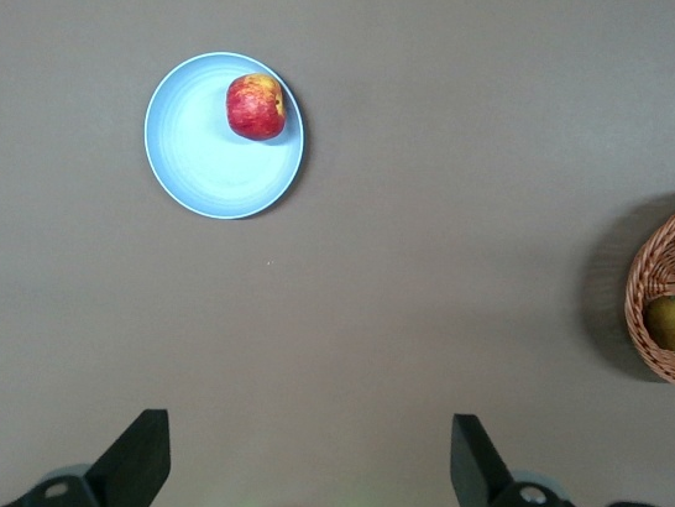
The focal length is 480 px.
> Find the distance between the point at (245, 8) and the camera. Tell me briefly.
The camera is 58.6 cm from the point at (245, 8).
> Tell me the distance between the point at (446, 447) and the point at (356, 167). Tell me briefly.
Somewhere around 40.4 cm.
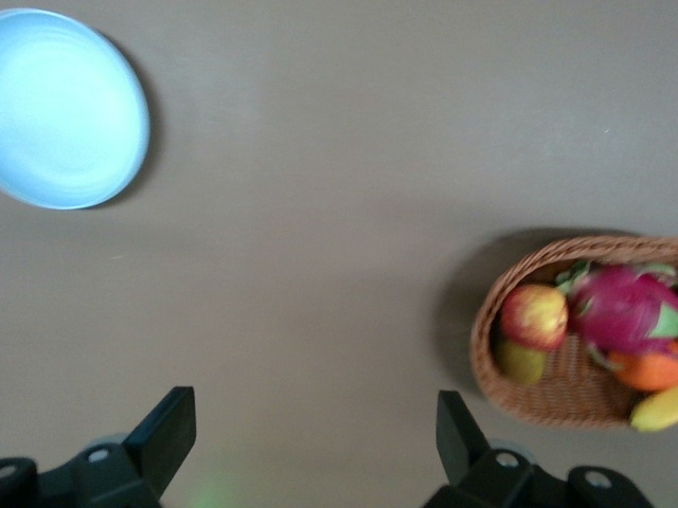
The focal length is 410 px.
> Find the distance between the point at (631, 138) and the camera. Tell me briefly.
The camera is 47.9 cm from the point at (631, 138).
> Tell me the distance between the point at (584, 277) and the point at (631, 138). Tell me briefly.
Somewhere around 18.0 cm.
